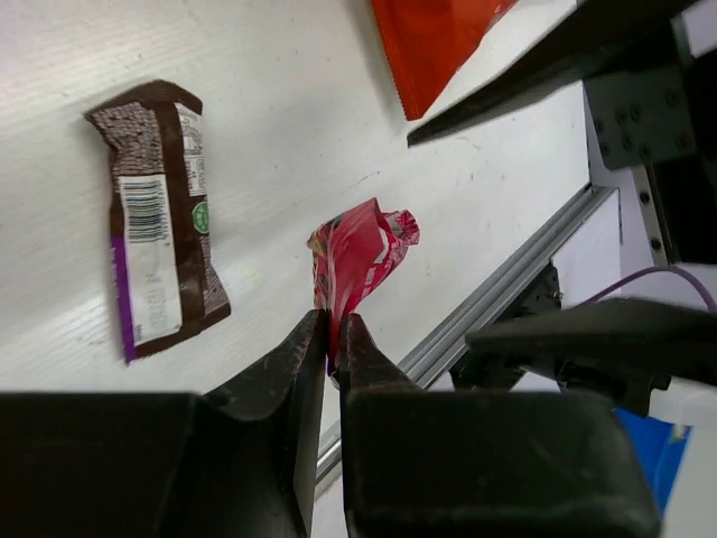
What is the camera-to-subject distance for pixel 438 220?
0.375 metres

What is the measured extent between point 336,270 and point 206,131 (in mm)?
148

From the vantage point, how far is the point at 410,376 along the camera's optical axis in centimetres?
38.8

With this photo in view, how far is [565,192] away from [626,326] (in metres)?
0.417

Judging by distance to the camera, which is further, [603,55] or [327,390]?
[327,390]

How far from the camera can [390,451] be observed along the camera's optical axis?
0.102 feet

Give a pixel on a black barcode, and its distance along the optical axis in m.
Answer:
[146,209], 0.202 m

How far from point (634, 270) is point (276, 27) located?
637 mm

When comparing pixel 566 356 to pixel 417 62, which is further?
pixel 417 62

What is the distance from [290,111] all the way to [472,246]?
223 millimetres

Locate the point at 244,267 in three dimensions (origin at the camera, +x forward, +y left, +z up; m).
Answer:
(0.266, 0.064, 0.004)

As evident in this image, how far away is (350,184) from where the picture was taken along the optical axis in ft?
1.009

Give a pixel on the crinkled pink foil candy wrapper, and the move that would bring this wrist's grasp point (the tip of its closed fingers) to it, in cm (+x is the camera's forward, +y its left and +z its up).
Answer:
[359,252], offset (-1.6, -0.8, 2.3)

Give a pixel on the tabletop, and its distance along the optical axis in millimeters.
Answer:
(280, 112), 264 millimeters

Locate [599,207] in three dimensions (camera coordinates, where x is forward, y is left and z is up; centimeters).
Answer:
(58.0, -33.2, 8.7)

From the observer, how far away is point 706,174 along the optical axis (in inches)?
6.07

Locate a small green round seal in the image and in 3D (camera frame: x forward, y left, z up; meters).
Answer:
[199,216], at (0.223, 0.076, 0.029)

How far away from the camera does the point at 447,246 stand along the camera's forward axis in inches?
15.34

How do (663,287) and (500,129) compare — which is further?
(663,287)

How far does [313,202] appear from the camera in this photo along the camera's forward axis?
11.42 inches

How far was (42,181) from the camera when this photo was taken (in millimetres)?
194
